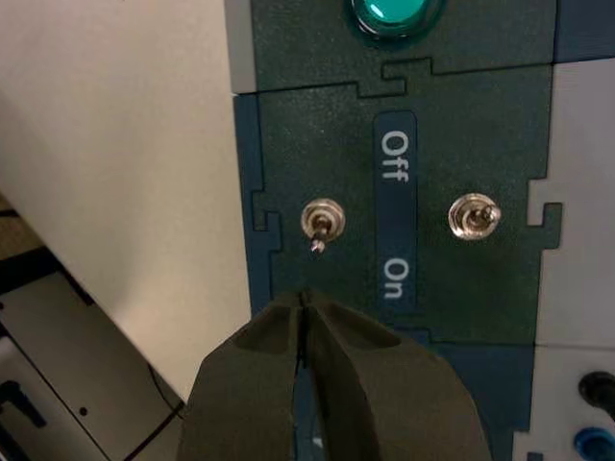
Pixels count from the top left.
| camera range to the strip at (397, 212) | 16.1 cm |
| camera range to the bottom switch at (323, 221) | 16.3 cm |
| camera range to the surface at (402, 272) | 16.5 cm |
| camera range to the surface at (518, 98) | 14.7 cm |
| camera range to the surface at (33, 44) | 25.4 cm |
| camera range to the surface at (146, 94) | 24.9 cm |
